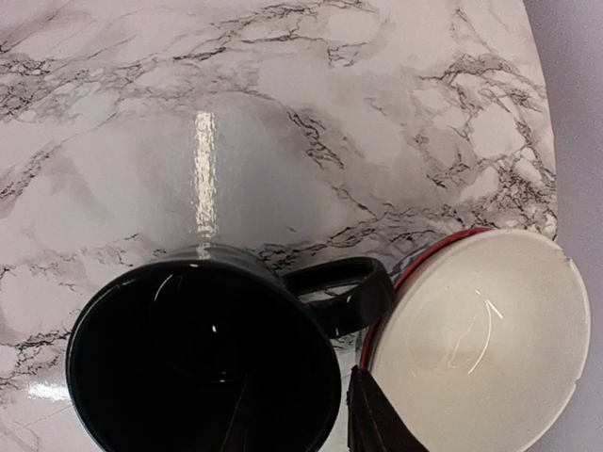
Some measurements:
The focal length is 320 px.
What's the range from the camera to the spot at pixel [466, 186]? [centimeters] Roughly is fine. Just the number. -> 19
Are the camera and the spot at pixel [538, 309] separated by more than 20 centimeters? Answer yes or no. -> No
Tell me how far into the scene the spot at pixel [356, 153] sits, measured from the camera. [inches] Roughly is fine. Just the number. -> 7
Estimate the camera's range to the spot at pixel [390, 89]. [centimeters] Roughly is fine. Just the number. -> 18
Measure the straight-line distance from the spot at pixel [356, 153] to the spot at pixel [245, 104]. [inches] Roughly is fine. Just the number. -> 3
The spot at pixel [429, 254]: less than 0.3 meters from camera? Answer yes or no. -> Yes
